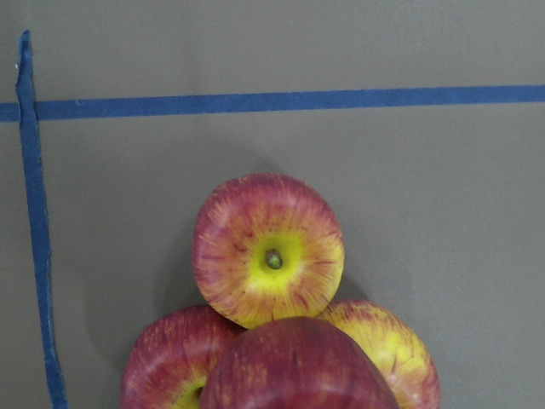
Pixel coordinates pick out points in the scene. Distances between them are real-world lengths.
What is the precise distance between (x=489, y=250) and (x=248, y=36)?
0.18 m

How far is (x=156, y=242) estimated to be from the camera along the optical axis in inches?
8.28

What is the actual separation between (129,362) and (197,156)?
104 mm

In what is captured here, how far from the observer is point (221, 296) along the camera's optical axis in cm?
16.0

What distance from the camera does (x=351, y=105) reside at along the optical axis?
213 millimetres

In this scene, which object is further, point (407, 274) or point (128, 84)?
point (407, 274)

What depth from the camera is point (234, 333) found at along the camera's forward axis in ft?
0.56

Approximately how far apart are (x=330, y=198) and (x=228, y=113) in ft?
0.23

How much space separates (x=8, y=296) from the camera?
20.7cm

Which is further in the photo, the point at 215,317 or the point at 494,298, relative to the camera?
the point at 494,298

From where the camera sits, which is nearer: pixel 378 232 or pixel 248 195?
pixel 248 195

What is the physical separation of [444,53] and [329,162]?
8.6 cm

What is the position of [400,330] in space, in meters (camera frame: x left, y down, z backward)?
(-0.057, 0.055, -0.178)

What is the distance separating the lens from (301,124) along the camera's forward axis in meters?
0.21

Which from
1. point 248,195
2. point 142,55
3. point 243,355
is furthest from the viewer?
point 142,55

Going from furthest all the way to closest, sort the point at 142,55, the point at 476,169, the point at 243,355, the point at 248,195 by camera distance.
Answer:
1. the point at 476,169
2. the point at 142,55
3. the point at 248,195
4. the point at 243,355

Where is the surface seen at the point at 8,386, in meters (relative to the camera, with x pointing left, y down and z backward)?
(0.142, 0.097, -0.211)

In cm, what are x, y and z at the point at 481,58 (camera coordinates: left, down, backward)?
(-11.5, -8.2, -21.7)

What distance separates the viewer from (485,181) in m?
0.22

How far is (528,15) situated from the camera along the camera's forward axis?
0.716ft

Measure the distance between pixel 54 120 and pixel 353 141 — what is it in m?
0.16

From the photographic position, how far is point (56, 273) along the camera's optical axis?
0.21m

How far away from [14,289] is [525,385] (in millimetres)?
297
